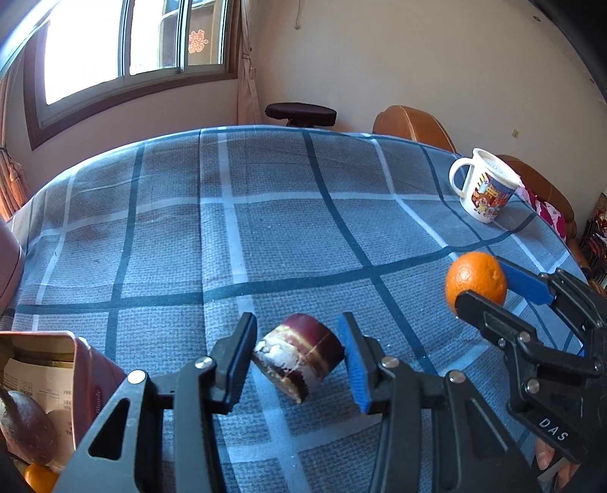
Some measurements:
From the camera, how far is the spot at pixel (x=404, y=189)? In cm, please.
I'd say 28.7 cm.

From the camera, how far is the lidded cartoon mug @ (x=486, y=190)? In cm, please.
I'd say 24.9 cm.

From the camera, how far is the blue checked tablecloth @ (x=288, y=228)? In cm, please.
I'd say 20.9 cm.

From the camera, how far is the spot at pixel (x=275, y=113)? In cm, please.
I'd say 160.4 cm.

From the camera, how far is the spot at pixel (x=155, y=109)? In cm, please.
I'd say 95.8 cm.

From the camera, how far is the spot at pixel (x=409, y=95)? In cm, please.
I'd say 162.5 cm.

